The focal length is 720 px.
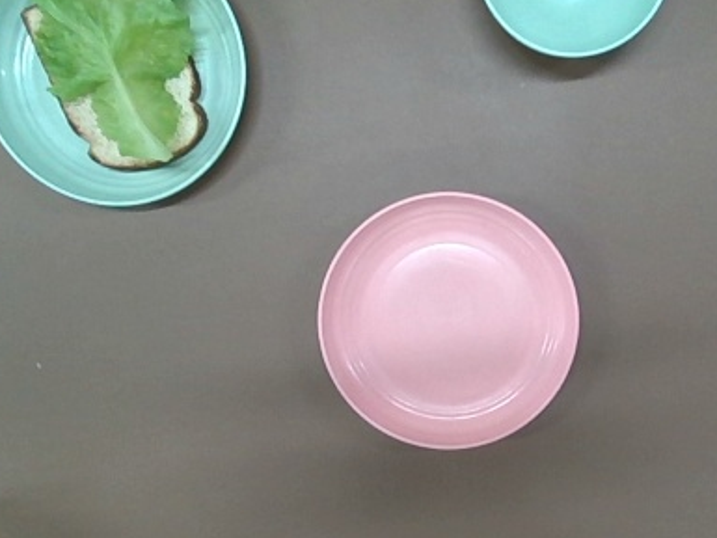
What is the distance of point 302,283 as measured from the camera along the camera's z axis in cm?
58.2

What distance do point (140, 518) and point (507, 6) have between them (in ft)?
1.64

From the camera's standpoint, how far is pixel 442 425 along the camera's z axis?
55.9 cm

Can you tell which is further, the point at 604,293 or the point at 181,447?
the point at 181,447

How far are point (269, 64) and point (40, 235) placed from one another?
0.23 metres

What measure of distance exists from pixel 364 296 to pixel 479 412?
0.13 m

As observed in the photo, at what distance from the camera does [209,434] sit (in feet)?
1.97

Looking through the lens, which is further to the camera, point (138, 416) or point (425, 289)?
point (138, 416)

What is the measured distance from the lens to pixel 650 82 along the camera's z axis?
53.1 cm

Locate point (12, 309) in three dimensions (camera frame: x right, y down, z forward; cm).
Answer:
(-27.5, 3.4, 61.6)

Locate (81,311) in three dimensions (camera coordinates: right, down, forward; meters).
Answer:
(-0.219, 0.035, 0.608)

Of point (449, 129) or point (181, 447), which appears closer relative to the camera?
point (449, 129)

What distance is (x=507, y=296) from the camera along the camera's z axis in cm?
55.5

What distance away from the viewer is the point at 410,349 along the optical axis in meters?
0.57

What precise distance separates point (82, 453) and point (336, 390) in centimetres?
21.7

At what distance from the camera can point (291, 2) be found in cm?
56.6

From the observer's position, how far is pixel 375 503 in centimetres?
58.7

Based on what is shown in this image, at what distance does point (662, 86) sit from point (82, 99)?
0.43 m

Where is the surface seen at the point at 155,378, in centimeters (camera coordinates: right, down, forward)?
(-16.2, 9.0, 60.4)

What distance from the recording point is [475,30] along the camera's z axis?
21.56 inches

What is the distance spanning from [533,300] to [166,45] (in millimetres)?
335
